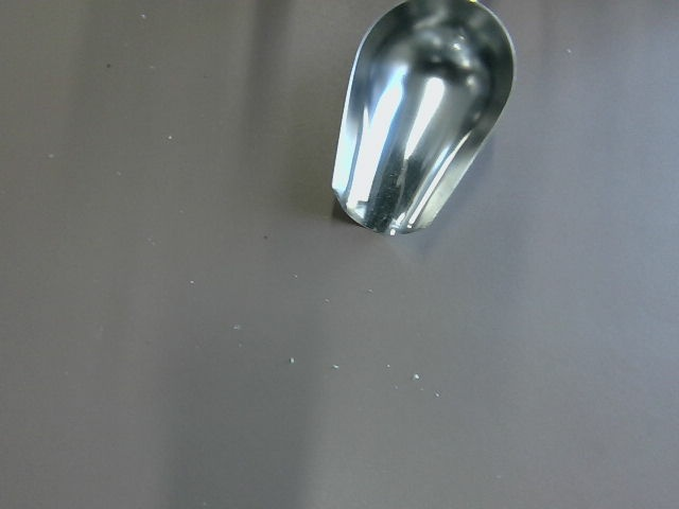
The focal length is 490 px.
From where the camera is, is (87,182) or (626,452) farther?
(87,182)

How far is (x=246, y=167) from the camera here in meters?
0.333

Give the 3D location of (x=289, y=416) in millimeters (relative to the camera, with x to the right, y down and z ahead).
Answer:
(-33, 105, 315)

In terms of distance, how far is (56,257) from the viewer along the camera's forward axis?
33.0 centimetres

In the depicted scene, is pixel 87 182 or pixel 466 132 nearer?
pixel 466 132

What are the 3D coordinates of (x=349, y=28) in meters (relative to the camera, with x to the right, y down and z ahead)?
(0.006, -0.156, 0.341)

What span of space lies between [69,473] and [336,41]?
0.337 meters

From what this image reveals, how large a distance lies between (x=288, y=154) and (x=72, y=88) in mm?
159

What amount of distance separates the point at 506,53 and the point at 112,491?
0.369 meters

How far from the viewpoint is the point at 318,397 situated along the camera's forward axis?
1.035ft

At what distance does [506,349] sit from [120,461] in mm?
258

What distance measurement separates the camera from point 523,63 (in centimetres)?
33.5

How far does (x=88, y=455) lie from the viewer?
1.036 ft

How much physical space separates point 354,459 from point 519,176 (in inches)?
8.39

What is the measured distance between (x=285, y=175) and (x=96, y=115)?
0.459 ft

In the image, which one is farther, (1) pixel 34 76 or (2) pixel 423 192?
(1) pixel 34 76

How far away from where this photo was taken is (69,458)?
316mm

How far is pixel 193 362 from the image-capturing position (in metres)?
0.320

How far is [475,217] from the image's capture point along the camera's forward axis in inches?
12.78

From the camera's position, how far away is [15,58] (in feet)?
1.135

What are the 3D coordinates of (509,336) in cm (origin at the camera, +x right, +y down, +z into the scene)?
(10.9, 5.4, 31.6)
